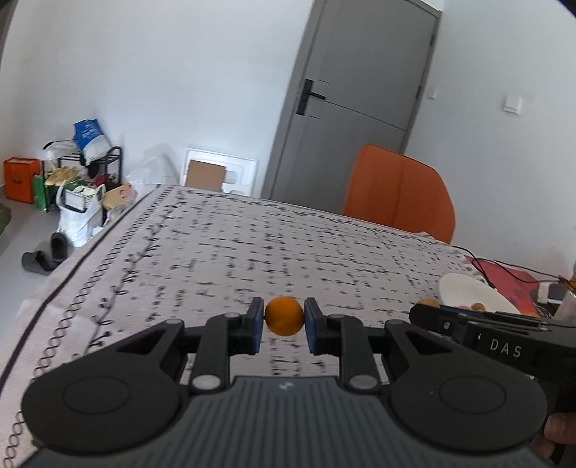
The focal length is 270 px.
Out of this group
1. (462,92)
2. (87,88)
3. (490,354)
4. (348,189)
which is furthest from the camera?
(87,88)

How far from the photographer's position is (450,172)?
1221mm

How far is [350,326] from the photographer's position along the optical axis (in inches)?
3.66

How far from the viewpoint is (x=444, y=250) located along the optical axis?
54.1 cm

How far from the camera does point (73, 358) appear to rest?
0.144 m

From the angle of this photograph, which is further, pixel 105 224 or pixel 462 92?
pixel 105 224

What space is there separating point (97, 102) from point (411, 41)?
217.7 cm

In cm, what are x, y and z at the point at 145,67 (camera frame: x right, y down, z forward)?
(-88.8, -109.7, 126.5)

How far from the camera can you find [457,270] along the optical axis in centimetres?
47.0

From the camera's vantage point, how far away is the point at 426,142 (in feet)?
4.735

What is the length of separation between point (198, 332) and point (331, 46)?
5.785 ft

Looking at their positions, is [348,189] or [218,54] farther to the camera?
[218,54]

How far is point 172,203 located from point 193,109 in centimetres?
134.3

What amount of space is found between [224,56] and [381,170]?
1.239 meters

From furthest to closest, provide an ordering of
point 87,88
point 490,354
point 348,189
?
point 87,88 > point 348,189 > point 490,354

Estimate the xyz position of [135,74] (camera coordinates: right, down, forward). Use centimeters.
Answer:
(-96.2, -106.3, 127.4)

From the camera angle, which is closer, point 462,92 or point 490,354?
point 490,354

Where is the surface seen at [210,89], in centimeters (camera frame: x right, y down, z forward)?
(-45.9, -92.3, 140.7)

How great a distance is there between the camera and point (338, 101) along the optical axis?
150.2cm

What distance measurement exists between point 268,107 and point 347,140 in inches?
21.71

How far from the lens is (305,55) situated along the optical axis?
4.396 ft

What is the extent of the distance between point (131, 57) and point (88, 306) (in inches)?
70.71

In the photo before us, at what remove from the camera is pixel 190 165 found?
5.157ft
